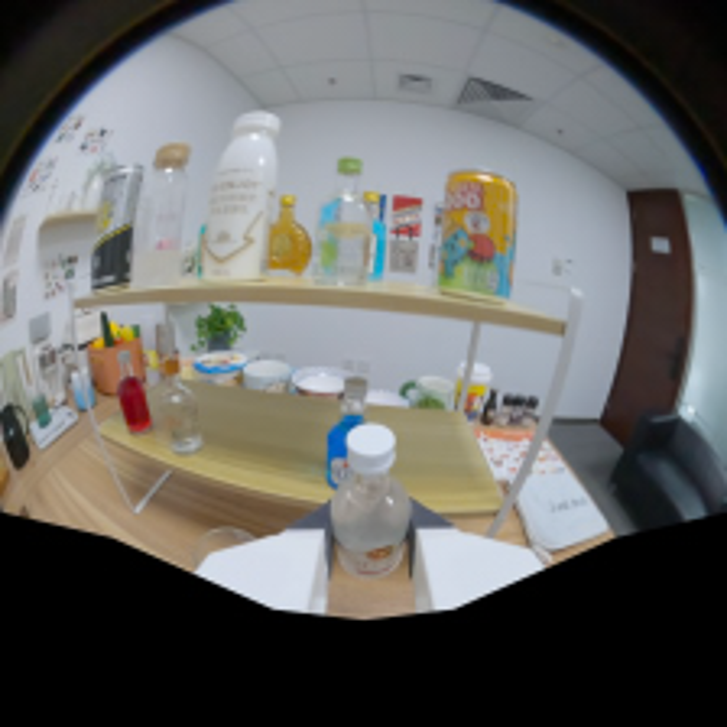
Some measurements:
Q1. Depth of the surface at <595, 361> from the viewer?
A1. 197.0 cm

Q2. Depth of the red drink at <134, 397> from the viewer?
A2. 23.7 cm

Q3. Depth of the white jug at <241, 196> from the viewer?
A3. 15.8 cm

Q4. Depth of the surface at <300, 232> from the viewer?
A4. 27.3 cm

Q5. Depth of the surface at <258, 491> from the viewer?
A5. 21.8 cm

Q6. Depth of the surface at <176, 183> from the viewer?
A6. 16.8 cm

